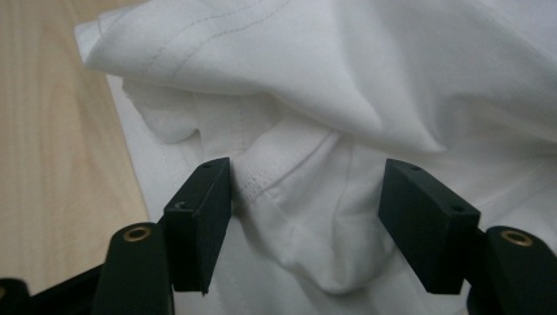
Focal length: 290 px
* **closer to viewer the cloth seen at (329, 84) vs the spot at (93, 218):** The cloth seen at (329, 84).
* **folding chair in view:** NO.
* **camera-to-spot at (397, 113) distance:** 9 cm.
